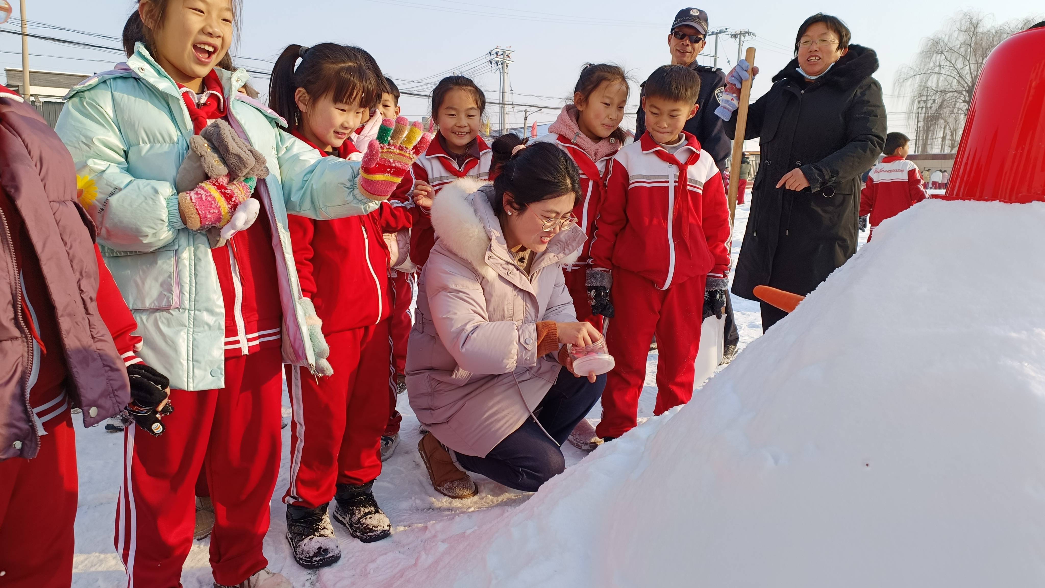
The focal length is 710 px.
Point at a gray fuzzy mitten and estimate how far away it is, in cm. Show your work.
Location: (317, 338)
Edge pixels: (306, 298), (327, 375)
Span in the image = sqrt((327 - 306)**2 + (375 - 298)**2) = 80 px
Actual span ~ 16.8 cm
Depth = focal length * actual span / span in the image = 710 * 16.8 / 80 = 149.1 cm
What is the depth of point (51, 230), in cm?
107.7
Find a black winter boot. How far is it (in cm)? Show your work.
Location: (311, 537)
Edge pixels: (291, 504), (325, 565)
Span in the image = sqrt((325 - 291)**2 + (565 - 504)**2) = 70 px
Actual span ~ 16.2 cm
Depth = focal length * actual span / span in the image = 710 * 16.2 / 70 = 164.3 cm
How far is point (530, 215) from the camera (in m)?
1.750
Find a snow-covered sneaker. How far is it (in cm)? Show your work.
Location: (261, 581)
Edge pixels: (214, 585), (288, 580)
Span in the image = sqrt((288 - 214)**2 + (585 - 580)**2) = 74 px
Actual span ~ 15.9 cm
Depth = focal length * actual span / span in the image = 710 * 15.9 / 74 = 152.6 cm
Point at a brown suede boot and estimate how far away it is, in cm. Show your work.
Location: (444, 470)
Edge pixels: (421, 437), (466, 497)
Span in the image = sqrt((466 - 421)**2 + (497 - 437)**2) = 75 px
Actual span ~ 20.4 cm
Depth = focal length * actual span / span in the image = 710 * 20.4 / 75 = 193.1 cm
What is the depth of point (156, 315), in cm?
129.7
